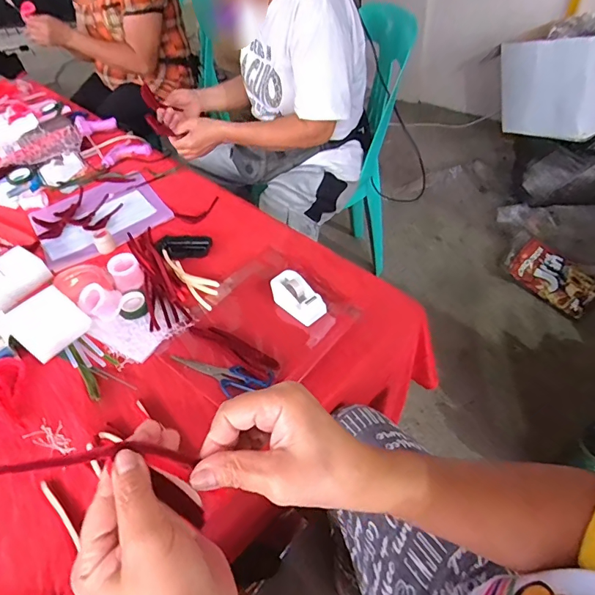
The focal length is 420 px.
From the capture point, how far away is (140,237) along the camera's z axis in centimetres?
92.0

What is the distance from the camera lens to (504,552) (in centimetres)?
30.1

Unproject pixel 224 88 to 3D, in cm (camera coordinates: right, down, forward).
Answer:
(-19.6, -56.3, 113.1)

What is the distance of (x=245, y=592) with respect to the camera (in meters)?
0.908

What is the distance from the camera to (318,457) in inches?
10.09

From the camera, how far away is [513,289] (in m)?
1.373

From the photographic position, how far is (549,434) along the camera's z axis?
1.013m

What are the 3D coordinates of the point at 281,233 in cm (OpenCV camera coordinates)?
(-3.4, -13.6, 89.4)

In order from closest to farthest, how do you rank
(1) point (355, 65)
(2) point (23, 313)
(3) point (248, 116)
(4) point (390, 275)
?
(2) point (23, 313), (1) point (355, 65), (3) point (248, 116), (4) point (390, 275)

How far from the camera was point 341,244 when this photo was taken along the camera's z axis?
162.7cm

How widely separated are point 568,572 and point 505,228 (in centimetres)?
162.3

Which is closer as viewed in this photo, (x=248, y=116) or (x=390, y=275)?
(x=248, y=116)

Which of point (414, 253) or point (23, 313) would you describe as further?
point (414, 253)

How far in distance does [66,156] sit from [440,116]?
219.2 centimetres

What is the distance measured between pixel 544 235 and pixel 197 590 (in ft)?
5.645

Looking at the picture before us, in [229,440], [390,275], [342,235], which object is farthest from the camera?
[342,235]

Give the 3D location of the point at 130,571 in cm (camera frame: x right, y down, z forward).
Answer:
(-9.0, 14.7, 22.5)

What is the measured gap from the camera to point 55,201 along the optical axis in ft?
3.481

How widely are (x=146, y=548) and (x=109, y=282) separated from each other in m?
0.662

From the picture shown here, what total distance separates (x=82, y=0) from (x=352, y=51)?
1377 mm

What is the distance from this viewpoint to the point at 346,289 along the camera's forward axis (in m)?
0.767

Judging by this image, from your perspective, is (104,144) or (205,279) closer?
(205,279)

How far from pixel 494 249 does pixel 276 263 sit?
3.475ft
